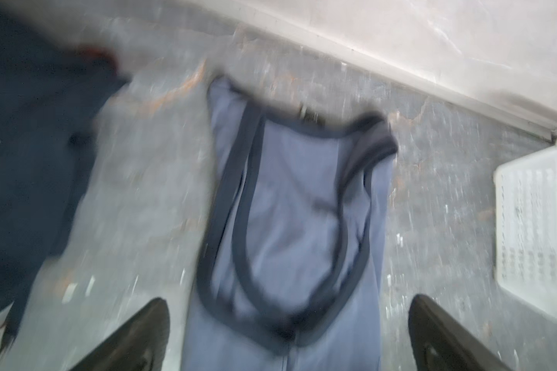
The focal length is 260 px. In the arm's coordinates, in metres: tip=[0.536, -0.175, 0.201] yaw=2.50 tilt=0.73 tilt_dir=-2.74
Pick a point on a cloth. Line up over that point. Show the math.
Cloth: pixel (281, 346)
Going straight down, the gripper lands at: (212, 253)
Offset right in the image ~ 0.073 m
Offset up in the image ~ -0.095 m
Image right, in the arm's axes = (cos(yaw), sin(yaw)) = (cos(2.50), sin(2.50)) = (-0.801, 0.598)
Image up, in the arm's axes = (-sin(yaw), cos(yaw)) = (-0.598, -0.801)
Move = offset right * image right + offset up * image up = 0.073 * (-0.801, 0.598) + (-0.095) * (-0.598, -0.801) = (-0.002, 0.120) m
Target = tip + move = (0.536, -0.175) + (-0.002, 0.120) = (0.534, -0.055) m
Length of the move = sqrt((-0.002)**2 + 0.120**2) = 0.120 m
Lined up before moving (within 0.02 m)? 0.120 >= 0.02, so no
